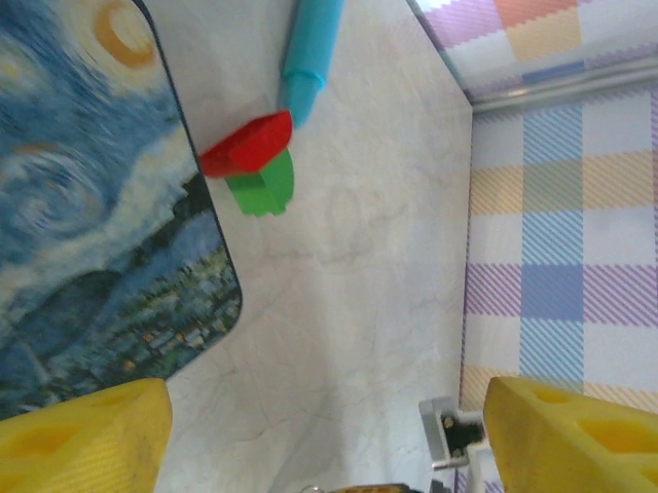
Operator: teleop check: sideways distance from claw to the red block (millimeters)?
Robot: 43 mm left.
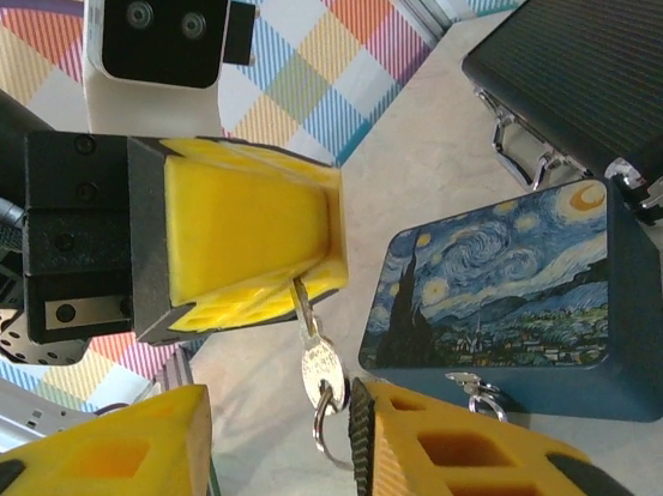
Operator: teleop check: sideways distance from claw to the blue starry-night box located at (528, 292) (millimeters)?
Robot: 149 mm right.
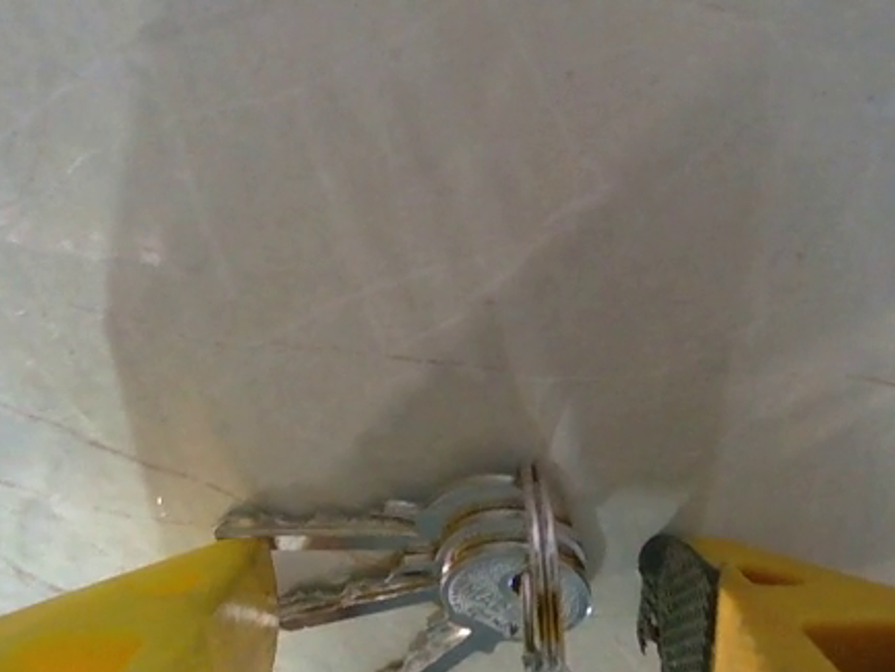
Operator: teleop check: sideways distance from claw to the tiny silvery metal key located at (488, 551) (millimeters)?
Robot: 2 mm right.
